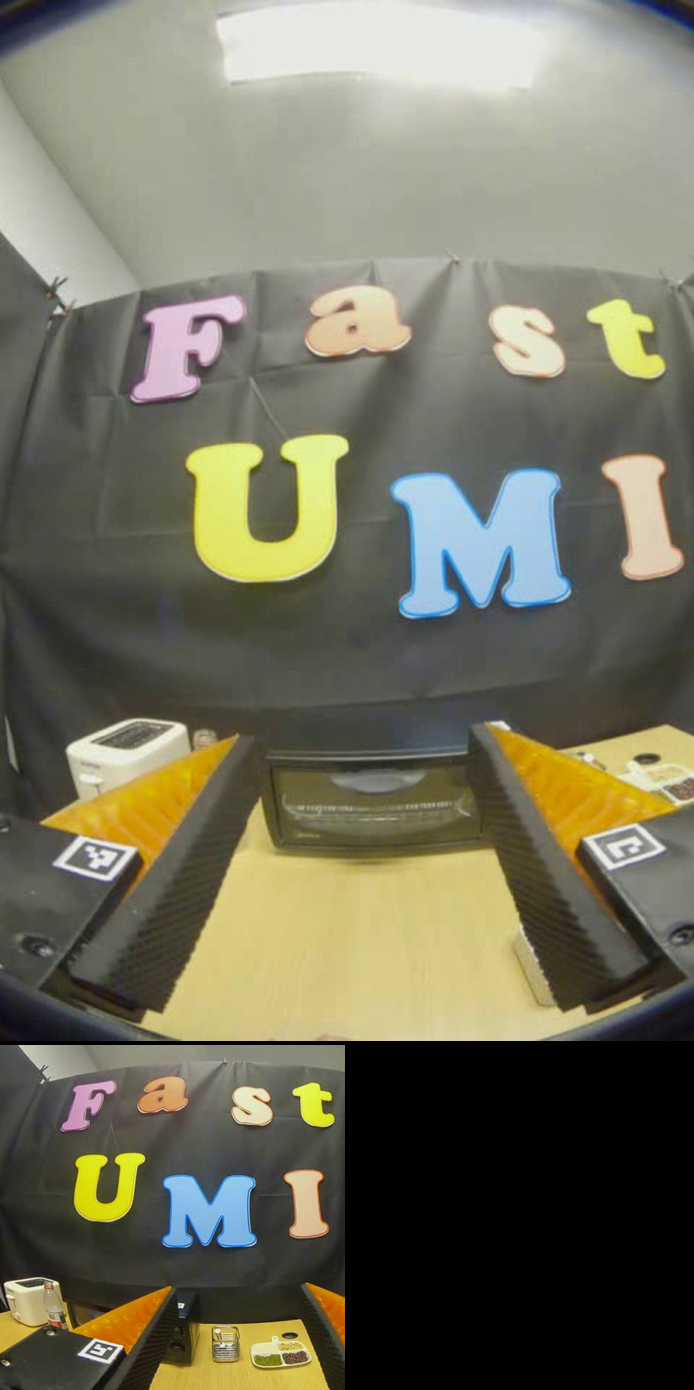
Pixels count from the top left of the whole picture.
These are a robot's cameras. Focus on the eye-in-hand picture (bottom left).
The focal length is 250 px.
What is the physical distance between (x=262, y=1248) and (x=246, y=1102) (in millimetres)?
713

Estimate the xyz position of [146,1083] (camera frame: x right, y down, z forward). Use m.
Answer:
(-0.168, -0.731, 1.022)

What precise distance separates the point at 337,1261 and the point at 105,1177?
3.269 ft

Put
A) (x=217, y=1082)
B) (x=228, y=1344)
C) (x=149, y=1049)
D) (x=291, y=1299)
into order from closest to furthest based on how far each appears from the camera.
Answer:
(x=228, y=1344)
(x=291, y=1299)
(x=217, y=1082)
(x=149, y=1049)

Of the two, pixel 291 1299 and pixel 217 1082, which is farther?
pixel 217 1082

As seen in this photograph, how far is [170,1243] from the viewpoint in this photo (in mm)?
894

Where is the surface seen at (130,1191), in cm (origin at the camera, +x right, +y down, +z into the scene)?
(-16.9, -11.3, 94.5)

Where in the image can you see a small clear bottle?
[54,1310]

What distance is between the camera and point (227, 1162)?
34.95 inches

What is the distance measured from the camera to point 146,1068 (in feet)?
3.419

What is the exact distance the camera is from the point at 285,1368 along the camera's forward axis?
1.445 ft

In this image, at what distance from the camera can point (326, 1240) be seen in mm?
766

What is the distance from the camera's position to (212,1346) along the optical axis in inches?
22.37

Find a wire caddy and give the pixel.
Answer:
(225, 1344)

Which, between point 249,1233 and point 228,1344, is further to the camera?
point 249,1233

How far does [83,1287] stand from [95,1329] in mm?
948

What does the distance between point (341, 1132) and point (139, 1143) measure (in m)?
0.894

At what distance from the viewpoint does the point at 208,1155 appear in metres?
0.907

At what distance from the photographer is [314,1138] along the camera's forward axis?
0.830 m
